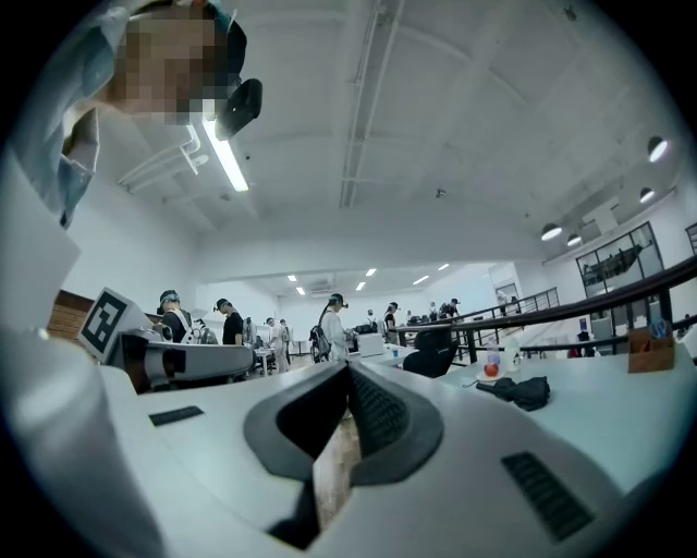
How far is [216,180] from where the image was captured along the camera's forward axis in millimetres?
1976

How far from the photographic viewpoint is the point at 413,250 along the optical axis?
3.224 meters

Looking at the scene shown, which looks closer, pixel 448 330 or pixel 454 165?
pixel 448 330

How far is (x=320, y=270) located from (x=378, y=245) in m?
1.206

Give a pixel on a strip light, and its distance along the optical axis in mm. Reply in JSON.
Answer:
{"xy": [225, 159], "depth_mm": 1262}

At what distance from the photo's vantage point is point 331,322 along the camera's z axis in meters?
2.036

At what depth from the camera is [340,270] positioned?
2989mm

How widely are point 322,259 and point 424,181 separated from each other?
100.68 inches

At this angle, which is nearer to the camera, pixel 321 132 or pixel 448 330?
pixel 448 330

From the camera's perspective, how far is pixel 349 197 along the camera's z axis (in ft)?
9.716

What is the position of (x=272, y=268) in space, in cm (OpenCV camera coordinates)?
(-138.3, -22.2, 278.1)

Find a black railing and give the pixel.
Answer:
(622, 292)

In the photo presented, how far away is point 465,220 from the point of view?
345.8cm

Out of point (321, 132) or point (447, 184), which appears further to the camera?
point (447, 184)

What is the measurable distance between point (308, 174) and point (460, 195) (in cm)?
334.6

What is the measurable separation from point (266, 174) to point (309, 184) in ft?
2.456

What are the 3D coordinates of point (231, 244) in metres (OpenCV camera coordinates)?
(-2.321, -0.713, 2.774)

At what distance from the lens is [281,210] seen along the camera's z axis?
299.9 centimetres

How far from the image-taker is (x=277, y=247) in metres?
2.858
